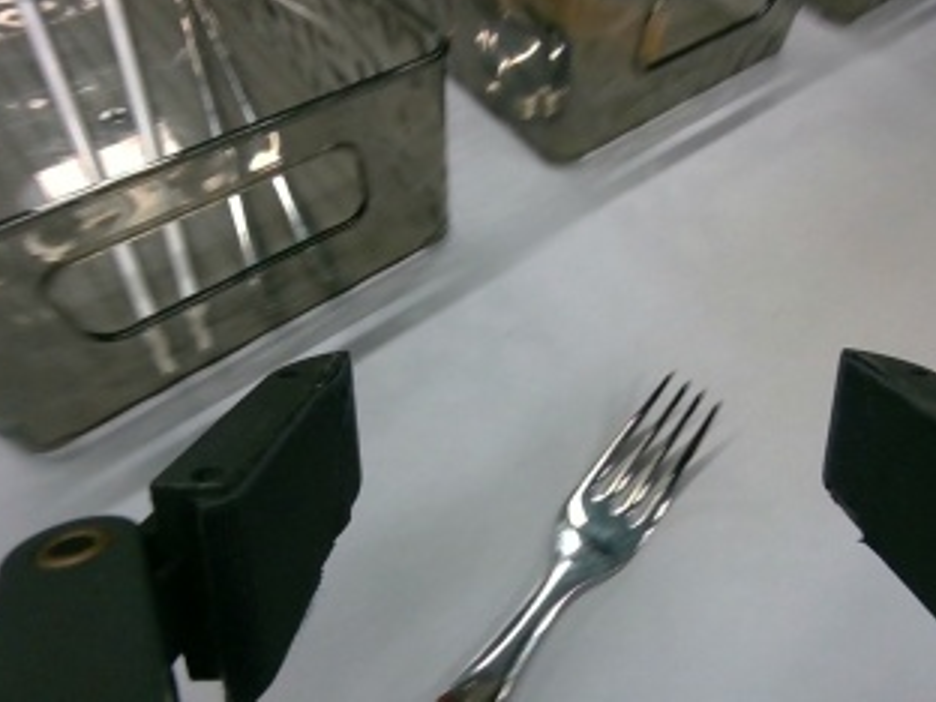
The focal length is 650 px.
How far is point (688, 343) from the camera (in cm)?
22.3
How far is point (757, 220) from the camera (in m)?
0.256
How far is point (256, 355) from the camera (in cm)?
20.7
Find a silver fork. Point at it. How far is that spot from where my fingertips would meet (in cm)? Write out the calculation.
Where the fingertips would meet: at (598, 385), depth ≈ 11.4 cm
Silver fork: at (613, 508), depth ≈ 18.9 cm
Ahead = object depth - fingertip depth = 18.9 - 11.4 = 7.5 cm
Right of the fingertips ≈ 1.1 cm
Down from the fingertips ≈ 4.1 cm
Distance = sqrt(ahead^2 + right^2 + down^2) = sqrt(7.5^2 + 1.1^2 + 4.1^2) = 8.6 cm
